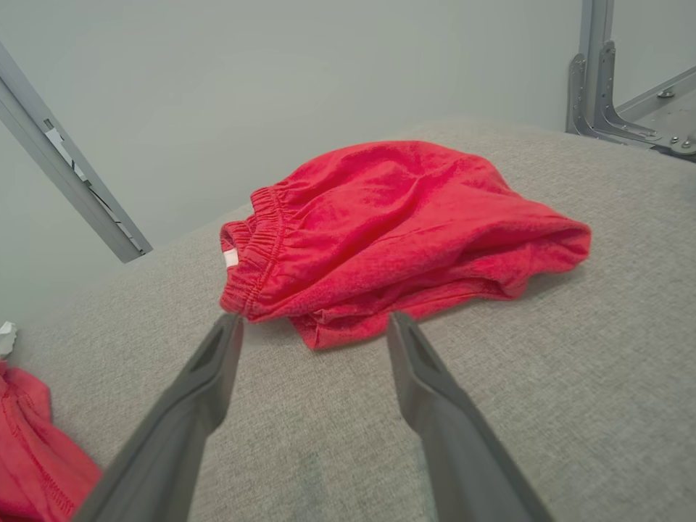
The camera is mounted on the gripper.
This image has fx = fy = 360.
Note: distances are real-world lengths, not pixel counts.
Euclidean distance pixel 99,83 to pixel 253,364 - 0.554 metres
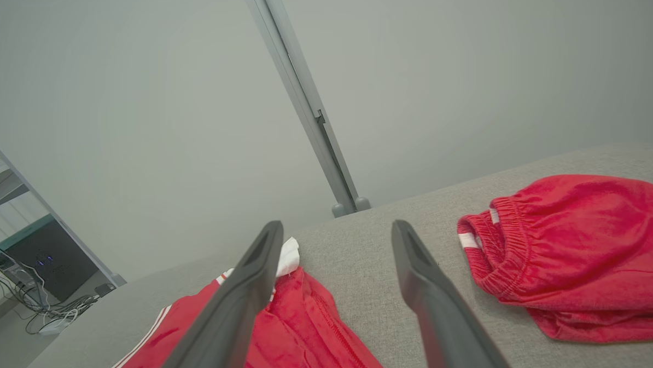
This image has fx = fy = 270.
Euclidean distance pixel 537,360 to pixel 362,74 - 0.580 metres
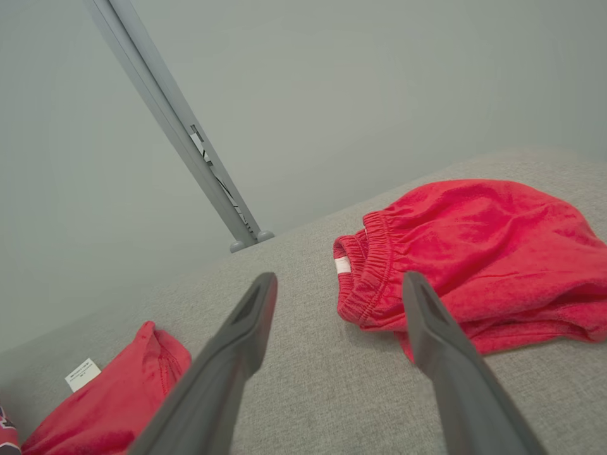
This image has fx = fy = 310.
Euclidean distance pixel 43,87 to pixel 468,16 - 0.754 metres
